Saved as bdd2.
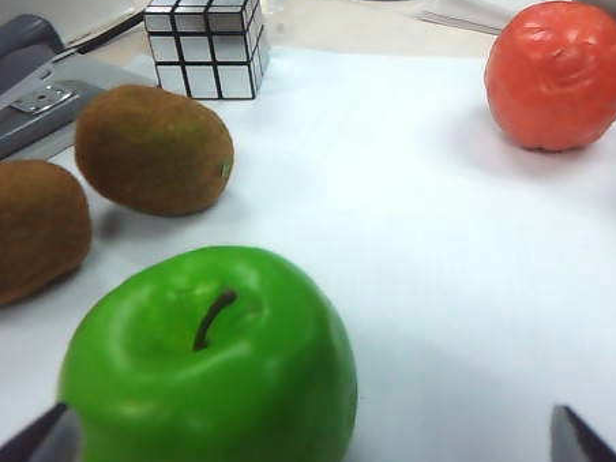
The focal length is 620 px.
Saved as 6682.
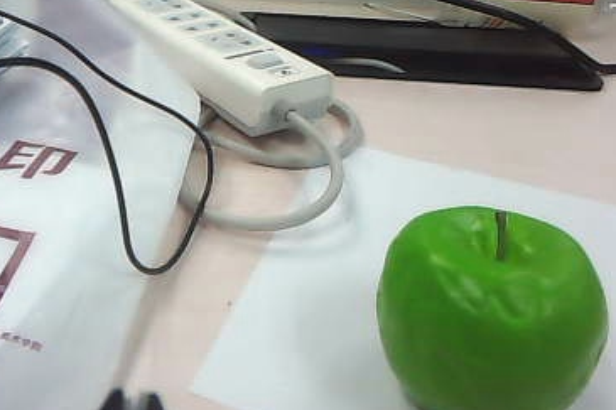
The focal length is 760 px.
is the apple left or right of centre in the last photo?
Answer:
right
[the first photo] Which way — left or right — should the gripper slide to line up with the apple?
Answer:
left
